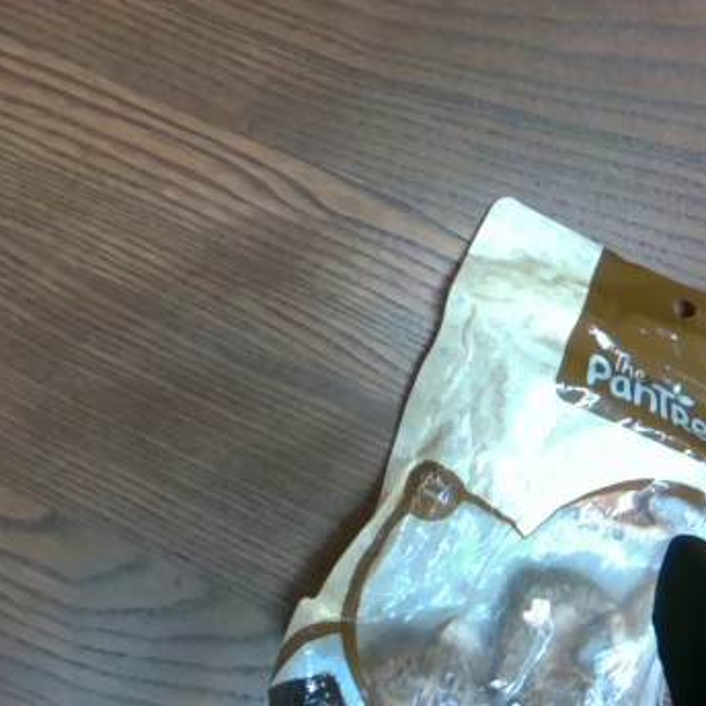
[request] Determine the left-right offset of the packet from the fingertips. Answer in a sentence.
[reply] I need to move sideways to line up with the packet, and the move is 11.1 cm to the right.
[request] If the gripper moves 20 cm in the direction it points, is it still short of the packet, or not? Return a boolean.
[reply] false
